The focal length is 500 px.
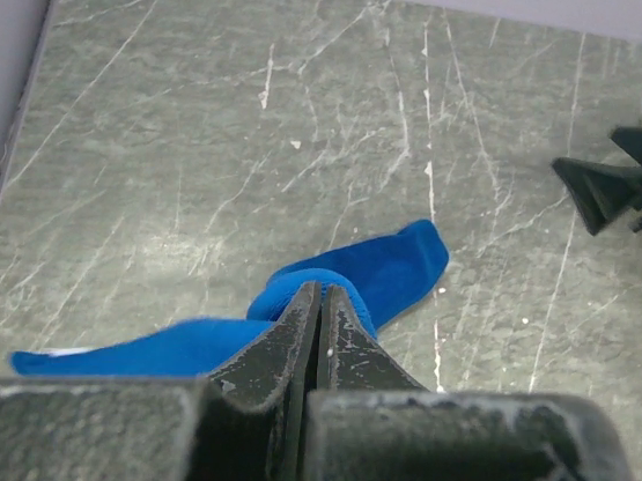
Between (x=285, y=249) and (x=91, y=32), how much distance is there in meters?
0.381

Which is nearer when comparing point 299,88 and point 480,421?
point 480,421

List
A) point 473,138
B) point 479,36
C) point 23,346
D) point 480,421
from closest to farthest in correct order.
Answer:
point 480,421 → point 23,346 → point 473,138 → point 479,36

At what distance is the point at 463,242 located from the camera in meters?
0.629

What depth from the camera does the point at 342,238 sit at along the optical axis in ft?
1.998

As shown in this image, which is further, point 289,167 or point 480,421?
point 289,167

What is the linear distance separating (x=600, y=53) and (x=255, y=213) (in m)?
0.615

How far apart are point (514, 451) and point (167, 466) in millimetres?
22

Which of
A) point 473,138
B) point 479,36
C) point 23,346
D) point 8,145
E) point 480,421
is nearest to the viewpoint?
point 480,421

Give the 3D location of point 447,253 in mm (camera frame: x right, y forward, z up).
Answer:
(157, 614, -17)

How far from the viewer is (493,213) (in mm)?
648

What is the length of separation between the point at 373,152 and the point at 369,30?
20.0cm

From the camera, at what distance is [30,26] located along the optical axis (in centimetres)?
64.6

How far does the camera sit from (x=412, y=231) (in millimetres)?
611

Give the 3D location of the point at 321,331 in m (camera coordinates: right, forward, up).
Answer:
(0.000, 0.108, -0.019)

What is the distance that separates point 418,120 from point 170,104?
0.326 meters

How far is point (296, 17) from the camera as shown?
70.8 cm

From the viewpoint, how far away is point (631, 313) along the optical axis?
62.8 cm

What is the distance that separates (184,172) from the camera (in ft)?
1.996

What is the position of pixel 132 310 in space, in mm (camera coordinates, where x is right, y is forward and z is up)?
(-203, 550, -76)

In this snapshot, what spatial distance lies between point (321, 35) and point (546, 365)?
532mm

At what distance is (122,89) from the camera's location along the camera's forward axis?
63.4 cm

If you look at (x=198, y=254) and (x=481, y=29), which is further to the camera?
(x=481, y=29)
